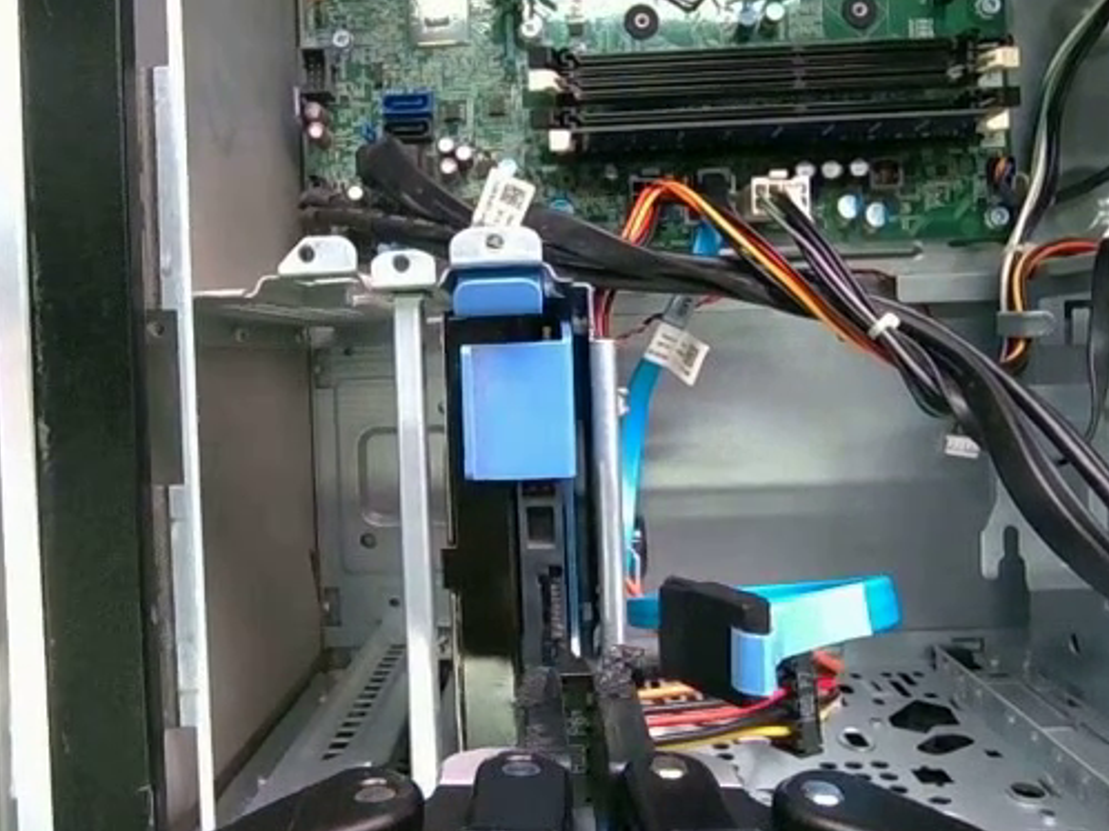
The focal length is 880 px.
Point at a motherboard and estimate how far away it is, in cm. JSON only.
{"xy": [750, 9], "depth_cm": 29.9}
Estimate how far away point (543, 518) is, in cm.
17.2
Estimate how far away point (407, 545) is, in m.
0.171
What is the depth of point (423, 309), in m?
0.173
